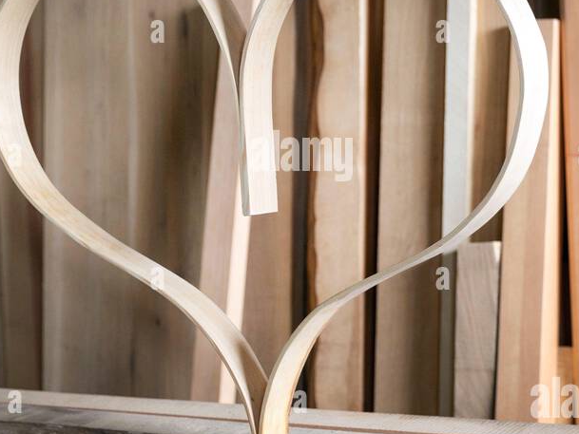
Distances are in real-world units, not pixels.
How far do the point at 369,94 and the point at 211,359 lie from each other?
23.9 inches

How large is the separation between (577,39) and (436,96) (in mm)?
277

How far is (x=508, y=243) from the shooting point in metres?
1.98

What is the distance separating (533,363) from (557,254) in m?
0.21

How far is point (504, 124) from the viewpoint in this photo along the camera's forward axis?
2.02 meters

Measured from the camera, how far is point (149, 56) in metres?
2.17

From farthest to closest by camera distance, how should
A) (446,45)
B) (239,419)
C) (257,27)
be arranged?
(446,45)
(239,419)
(257,27)

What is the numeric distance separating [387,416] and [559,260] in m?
0.52

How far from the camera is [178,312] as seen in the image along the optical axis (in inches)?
86.4

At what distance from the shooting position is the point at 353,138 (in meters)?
2.08

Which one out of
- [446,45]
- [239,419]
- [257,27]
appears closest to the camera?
[257,27]

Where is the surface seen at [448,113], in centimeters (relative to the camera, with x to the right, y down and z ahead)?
(30, -19, 201)

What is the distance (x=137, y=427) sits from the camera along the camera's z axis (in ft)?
5.39

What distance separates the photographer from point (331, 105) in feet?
6.84

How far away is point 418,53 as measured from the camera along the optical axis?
2.05m

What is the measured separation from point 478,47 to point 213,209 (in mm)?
590

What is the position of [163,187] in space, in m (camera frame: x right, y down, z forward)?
(-0.25, -0.06, 2.18)

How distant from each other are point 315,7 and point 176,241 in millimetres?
541

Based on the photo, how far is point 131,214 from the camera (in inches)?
86.3

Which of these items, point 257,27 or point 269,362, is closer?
point 257,27

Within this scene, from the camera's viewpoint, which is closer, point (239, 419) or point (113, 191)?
point (239, 419)

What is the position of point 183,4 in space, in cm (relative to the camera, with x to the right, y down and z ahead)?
(-21, -42, 214)
